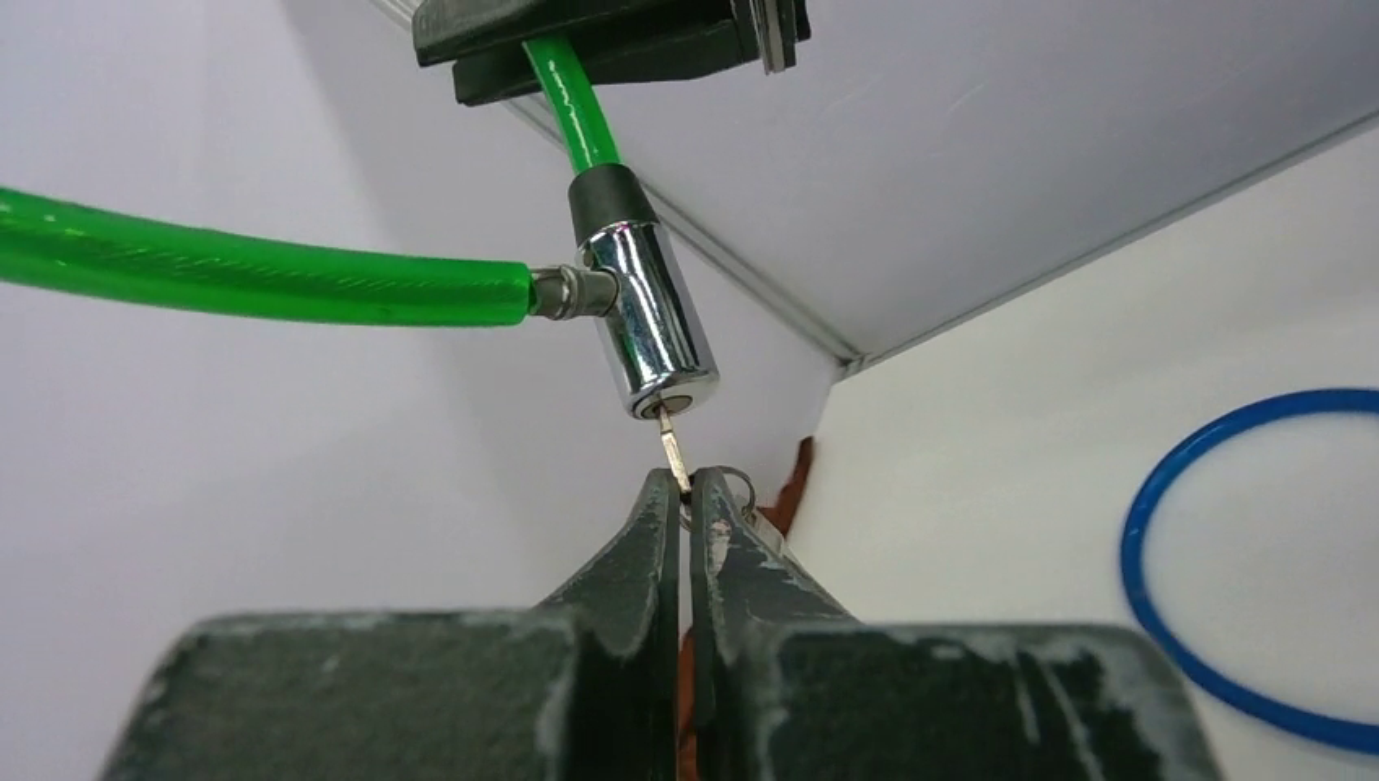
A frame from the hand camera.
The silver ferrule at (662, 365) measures 2.0 cm across.
